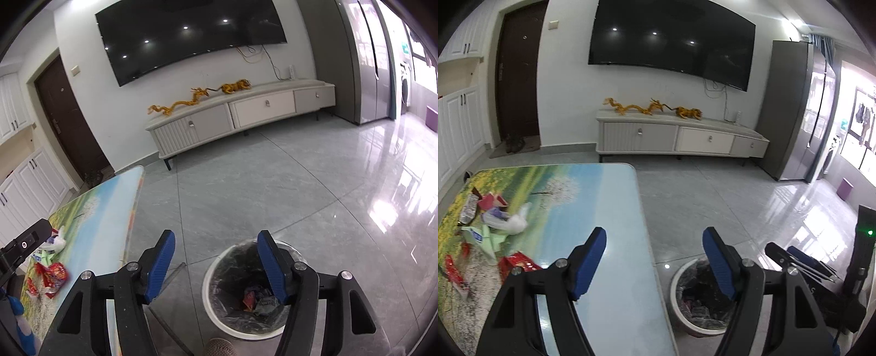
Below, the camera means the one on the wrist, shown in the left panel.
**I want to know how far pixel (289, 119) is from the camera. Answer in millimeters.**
1513mm

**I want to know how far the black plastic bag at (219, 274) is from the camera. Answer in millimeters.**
368mm

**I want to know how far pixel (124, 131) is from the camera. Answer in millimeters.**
1319mm

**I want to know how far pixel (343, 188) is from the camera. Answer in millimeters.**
731mm

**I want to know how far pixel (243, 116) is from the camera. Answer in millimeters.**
1224mm

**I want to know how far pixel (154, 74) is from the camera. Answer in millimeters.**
1082mm

